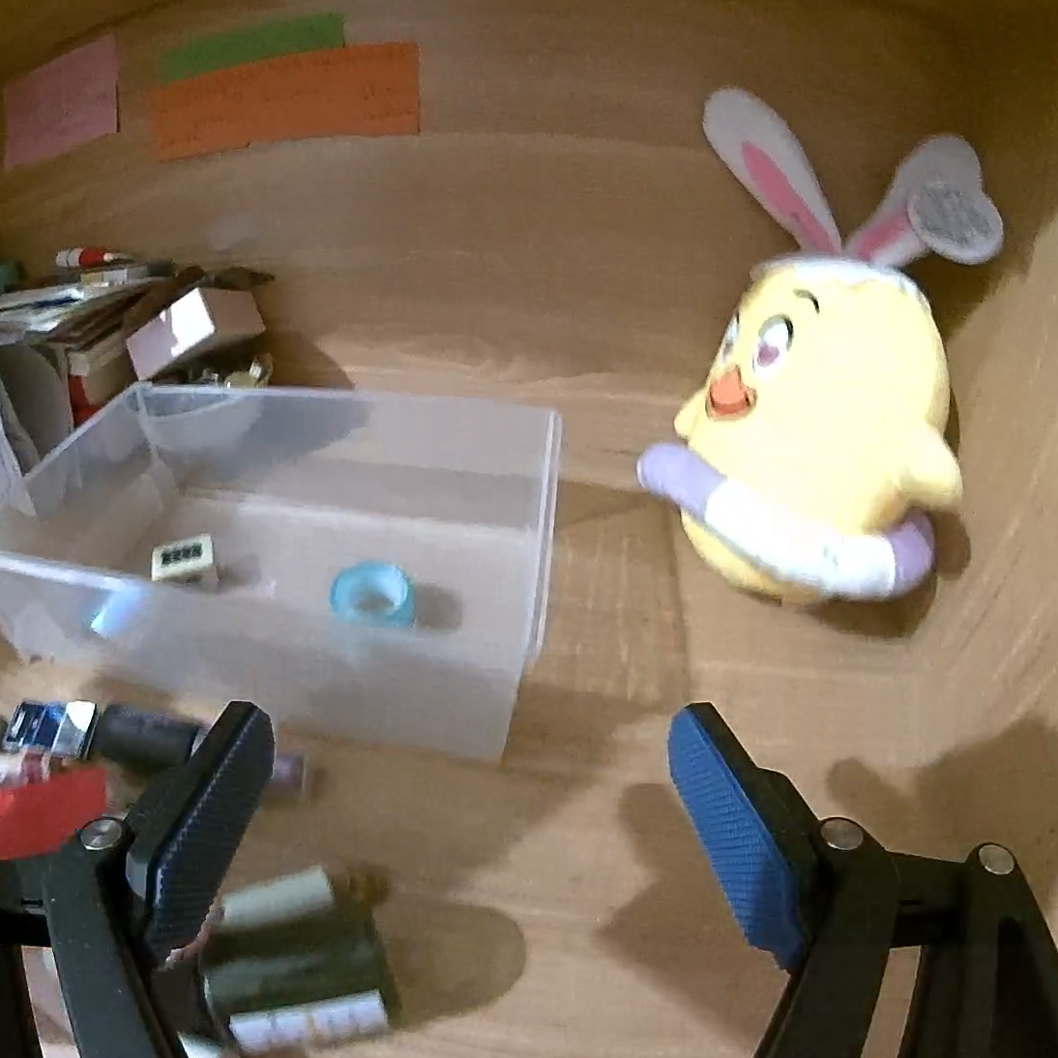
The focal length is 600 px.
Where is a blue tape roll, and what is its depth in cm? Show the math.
Position in the image: (372, 594)
Edge pixels: (330, 589), (414, 597)
Size in the image = √((414 − 330)² + (597 − 589)²) = 84 px
Physical size ≈ 4.0 cm
Depth = focal length × physical size / size in the image = 600 × 4.0 / 84 = 28.6 cm
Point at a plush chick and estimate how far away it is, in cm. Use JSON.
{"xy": [824, 397], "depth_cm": 21.1}
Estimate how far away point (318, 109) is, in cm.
29.2
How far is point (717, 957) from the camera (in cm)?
15.9
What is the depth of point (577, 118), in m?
0.273
